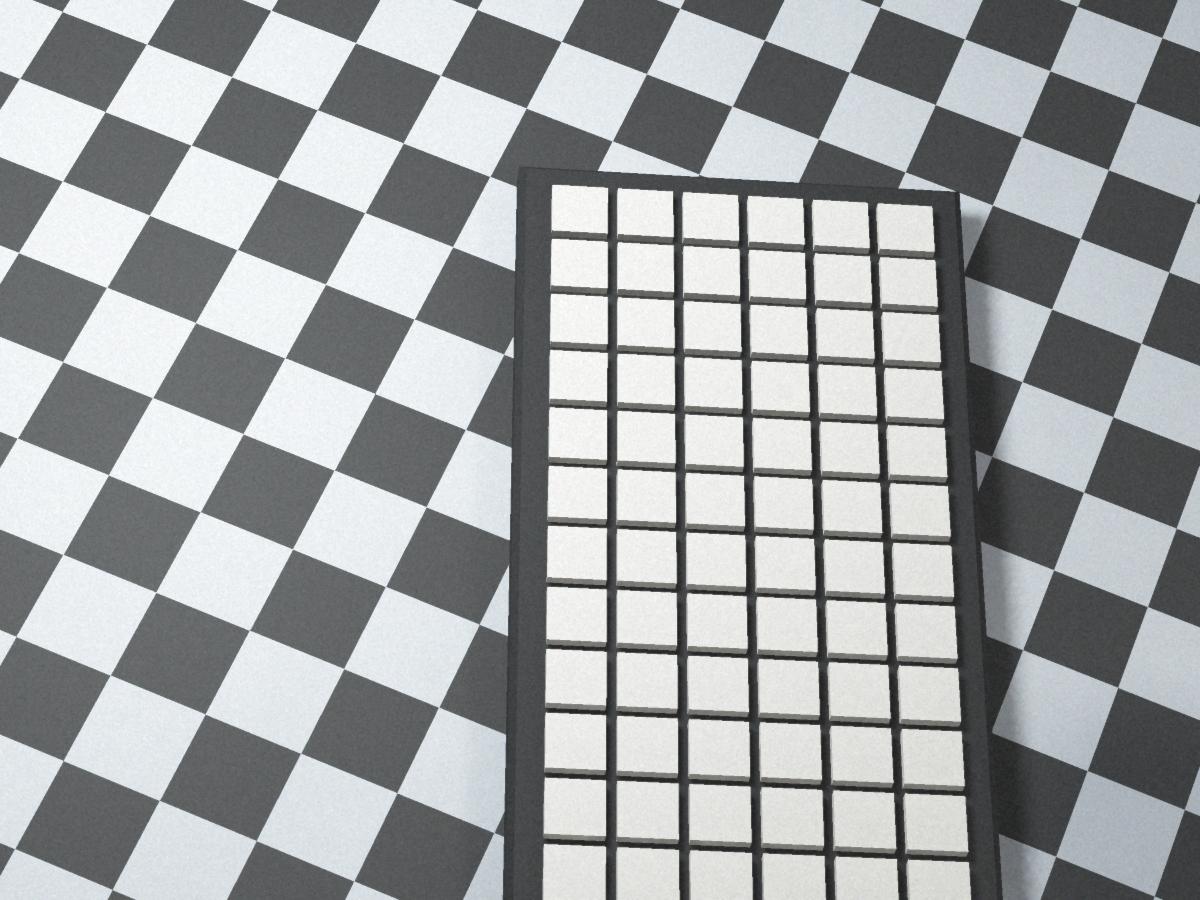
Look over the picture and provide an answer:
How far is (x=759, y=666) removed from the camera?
937mm

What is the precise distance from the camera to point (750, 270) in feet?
3.29

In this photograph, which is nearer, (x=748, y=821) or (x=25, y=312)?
(x=748, y=821)

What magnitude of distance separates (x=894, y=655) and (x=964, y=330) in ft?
0.36

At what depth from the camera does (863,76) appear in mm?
1065

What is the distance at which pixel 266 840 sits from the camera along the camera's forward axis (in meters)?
0.92

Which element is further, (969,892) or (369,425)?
(369,425)

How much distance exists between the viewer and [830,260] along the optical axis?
1.01 meters

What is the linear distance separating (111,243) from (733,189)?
0.18 metres

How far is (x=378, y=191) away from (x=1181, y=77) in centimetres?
25.2

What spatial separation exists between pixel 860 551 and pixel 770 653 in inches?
1.60

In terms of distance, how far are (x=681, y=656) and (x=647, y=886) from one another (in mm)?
70

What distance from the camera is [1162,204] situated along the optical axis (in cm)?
105.1

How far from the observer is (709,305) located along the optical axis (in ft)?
3.27

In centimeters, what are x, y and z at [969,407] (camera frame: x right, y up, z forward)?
(10.4, 1.2, 99.1)

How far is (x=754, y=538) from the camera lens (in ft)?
3.15

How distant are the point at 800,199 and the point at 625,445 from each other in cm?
10.1

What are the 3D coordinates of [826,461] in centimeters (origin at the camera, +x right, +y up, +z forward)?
(6.3, -0.3, 97.2)

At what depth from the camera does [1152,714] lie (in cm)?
96.0

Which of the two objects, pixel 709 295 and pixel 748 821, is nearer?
pixel 748 821

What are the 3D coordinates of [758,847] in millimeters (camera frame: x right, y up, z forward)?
(41, -104, 912)
